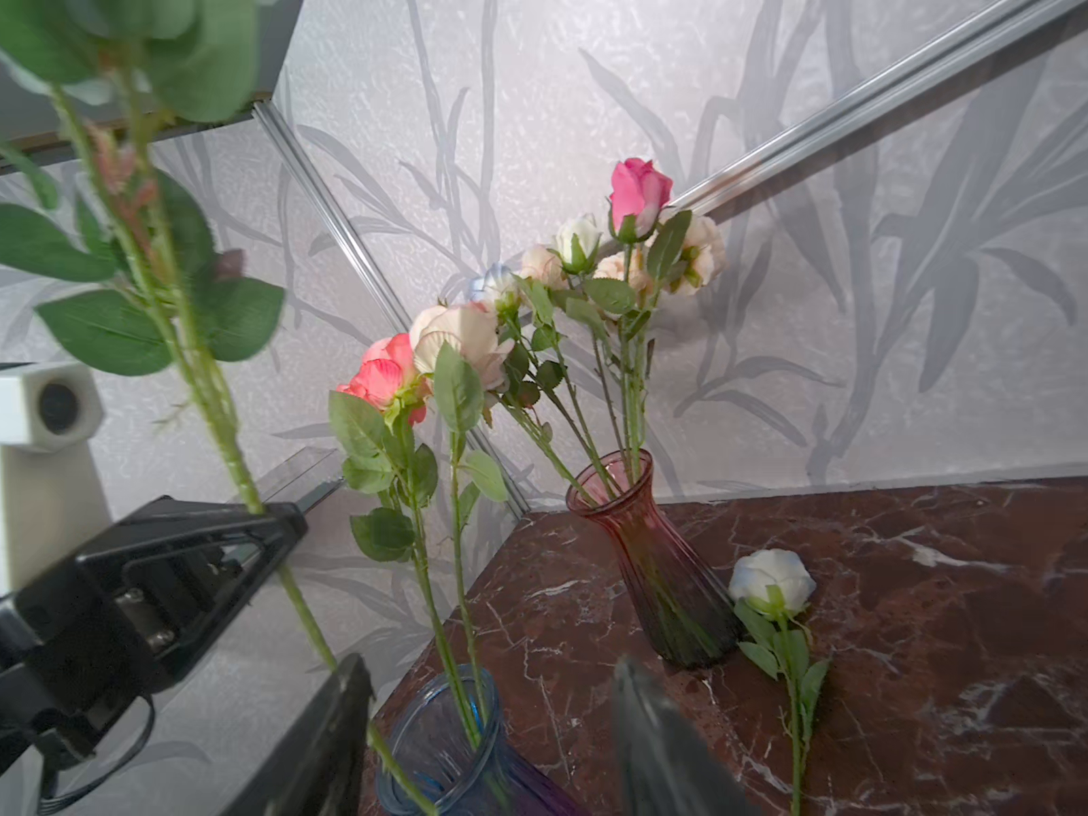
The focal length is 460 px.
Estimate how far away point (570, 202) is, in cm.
64.4
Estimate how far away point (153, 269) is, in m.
0.16
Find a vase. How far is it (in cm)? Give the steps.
Location: (679, 596)
Edges: (614, 491), (712, 663)
Size in pixels = sqrt((712 - 614)**2 + (663 - 491)**2) = 198 px
True size ~ 21.0 cm
Depth = focal length * true size / size in pixels = 460 * 21.0 / 198 = 48.8 cm
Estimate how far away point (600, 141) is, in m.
0.58
